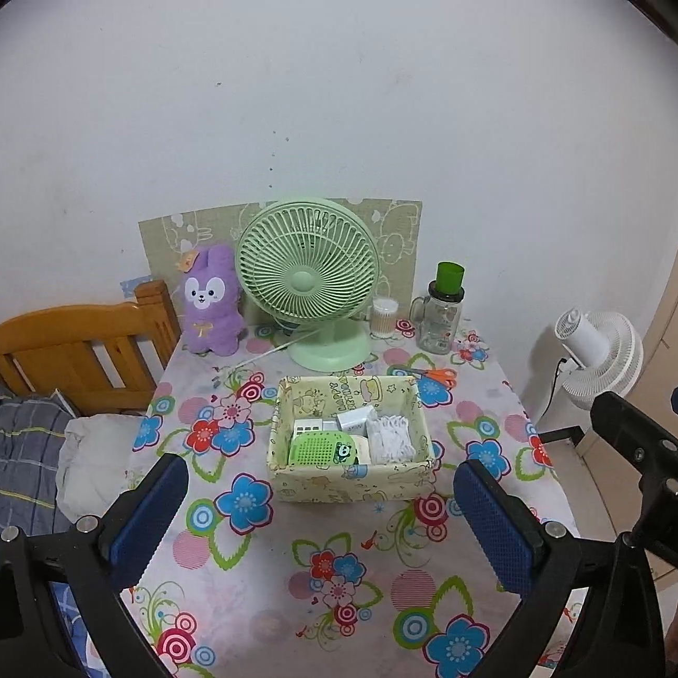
> Seen from behind a backlit sign showing this photo, does the green desk fan appear to the left or right of the green lid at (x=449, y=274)?
right
> To put the purple plush rabbit on the opposite side of the green lid in the camera's view, should it be moved left or right?
right
> Imagine arms parked at each side of the frame. Which arm, left or right, would need to stretch more to reach the purple plush rabbit?
right
